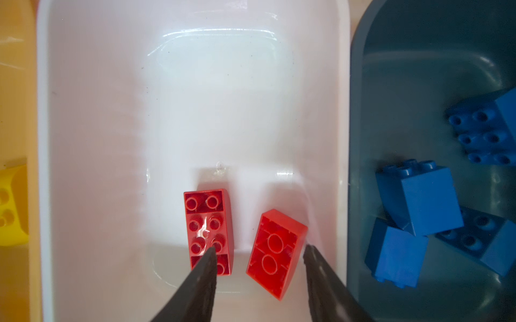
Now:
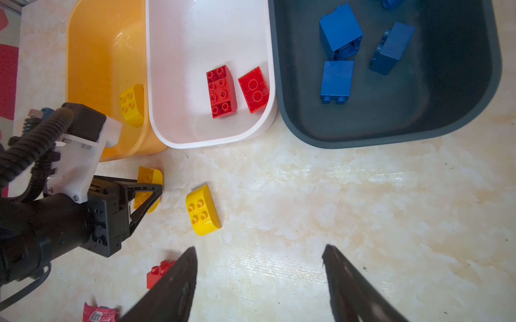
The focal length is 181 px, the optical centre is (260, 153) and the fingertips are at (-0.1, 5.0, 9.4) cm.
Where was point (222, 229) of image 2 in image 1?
out of view
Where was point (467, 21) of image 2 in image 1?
out of view
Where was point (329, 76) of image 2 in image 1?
[392, 254]
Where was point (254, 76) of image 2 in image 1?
[277, 230]
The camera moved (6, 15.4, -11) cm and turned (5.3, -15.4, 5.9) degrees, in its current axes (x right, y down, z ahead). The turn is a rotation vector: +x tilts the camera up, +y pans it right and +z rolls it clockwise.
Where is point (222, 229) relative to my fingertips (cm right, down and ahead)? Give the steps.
Same point in image 1: out of view, so can't triangulate
Depth ≈ 26.1 cm
Right of the camera ≈ -5.4 cm
Down from the camera ≈ 10.2 cm
From the fingertips = (right, down, depth) - fingertips = (-5.4, 10.2, 26.1) - (-0.1, 5.0, 9.4) = (-5.3, 5.2, 16.7) cm
Is that point where the fingertips would close? no
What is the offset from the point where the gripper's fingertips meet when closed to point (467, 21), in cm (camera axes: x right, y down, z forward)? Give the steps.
Same point in image 1: out of view, so can't triangulate
Depth ≈ 14.5 cm
Right of the camera ≈ 16.7 cm
Down from the camera ≈ -10.0 cm
From the fingertips = (right, down, depth) - fingertips = (16.7, -10.0, 14.5) - (-0.1, 5.0, 9.4) = (16.8, -15.0, 5.1) cm
Is that point where the fingertips would close? no
